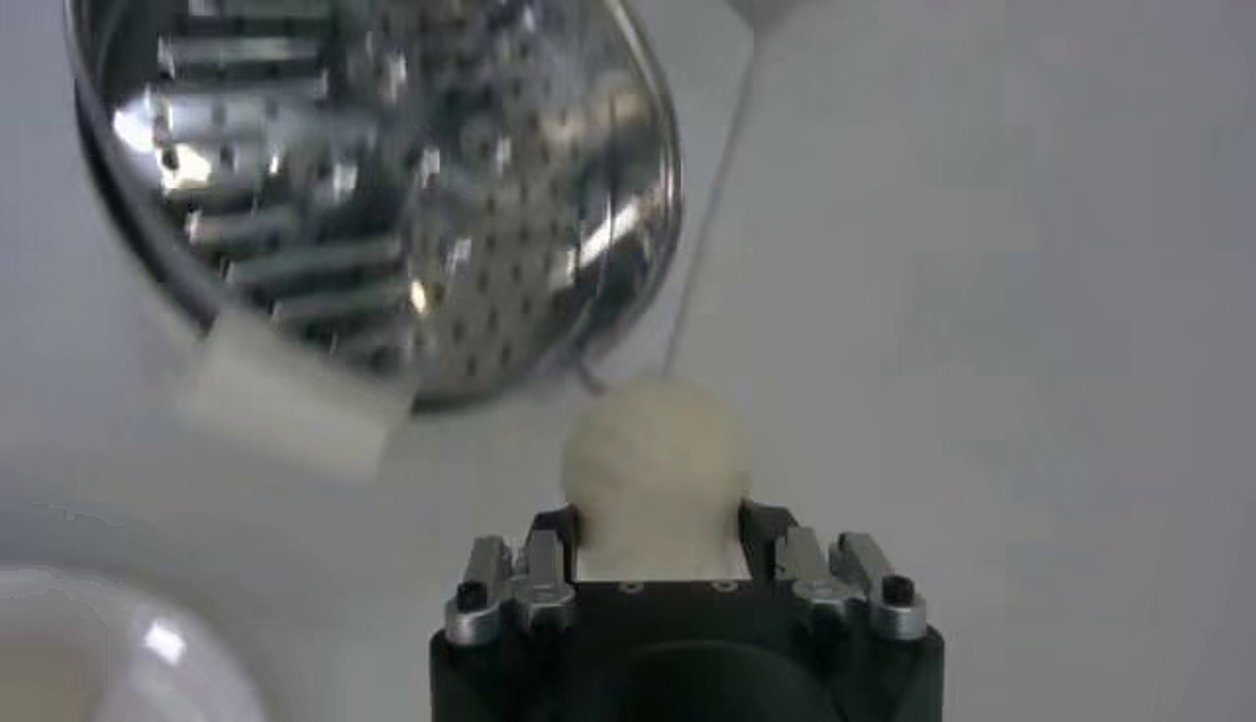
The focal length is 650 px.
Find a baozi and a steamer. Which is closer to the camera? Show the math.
Baozi: at (658, 471), depth ≈ 22.3 cm
Steamer: at (375, 189), depth ≈ 35.9 cm
Compare the depths: 22.3 < 35.9
Closer: baozi
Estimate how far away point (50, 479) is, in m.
0.37
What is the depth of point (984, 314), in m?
0.43
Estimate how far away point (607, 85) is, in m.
0.42
